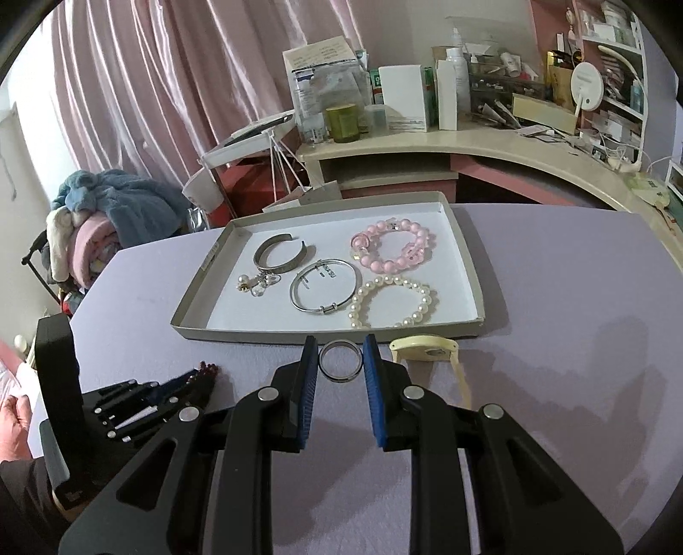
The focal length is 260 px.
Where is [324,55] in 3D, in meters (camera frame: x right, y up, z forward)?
(-0.049, 0.633, 0.550)

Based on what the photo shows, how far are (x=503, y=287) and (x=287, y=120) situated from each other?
1.901 feet

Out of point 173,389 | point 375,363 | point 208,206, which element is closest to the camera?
point 375,363

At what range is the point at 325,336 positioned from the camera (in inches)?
7.84

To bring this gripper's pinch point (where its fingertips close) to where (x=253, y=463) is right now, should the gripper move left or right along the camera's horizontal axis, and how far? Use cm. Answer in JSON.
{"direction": "left", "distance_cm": 2.3}

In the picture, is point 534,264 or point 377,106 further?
point 377,106

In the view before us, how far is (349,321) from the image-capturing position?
0.742 ft

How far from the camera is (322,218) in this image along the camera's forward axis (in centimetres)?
33.9

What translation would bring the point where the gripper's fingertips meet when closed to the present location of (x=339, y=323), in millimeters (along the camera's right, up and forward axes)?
(-3, -3, 98)

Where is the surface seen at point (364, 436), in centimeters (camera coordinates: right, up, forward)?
(1.6, -10.9, 15.7)

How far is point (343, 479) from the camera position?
137 millimetres

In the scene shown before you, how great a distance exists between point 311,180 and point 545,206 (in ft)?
1.701

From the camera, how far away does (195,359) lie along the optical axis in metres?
0.230

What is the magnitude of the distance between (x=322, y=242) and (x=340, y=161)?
1.491 ft

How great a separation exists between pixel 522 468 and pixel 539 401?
13.8 cm

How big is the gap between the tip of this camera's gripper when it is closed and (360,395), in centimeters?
7.2

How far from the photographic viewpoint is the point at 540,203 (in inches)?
17.65

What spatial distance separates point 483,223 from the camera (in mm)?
281

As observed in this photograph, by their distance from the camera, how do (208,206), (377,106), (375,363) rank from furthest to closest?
1. (208,206)
2. (377,106)
3. (375,363)

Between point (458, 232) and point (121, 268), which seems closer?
point (458, 232)

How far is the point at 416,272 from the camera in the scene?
0.250 m

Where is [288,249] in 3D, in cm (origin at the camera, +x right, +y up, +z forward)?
(-6.5, 3.5, 32.0)

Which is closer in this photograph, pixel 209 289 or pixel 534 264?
pixel 534 264

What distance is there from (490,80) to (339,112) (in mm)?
538

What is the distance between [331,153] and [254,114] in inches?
20.05

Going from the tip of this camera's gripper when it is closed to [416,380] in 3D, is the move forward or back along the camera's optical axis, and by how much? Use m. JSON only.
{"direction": "forward", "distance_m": 0.049}

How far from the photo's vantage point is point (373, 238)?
0.294 m
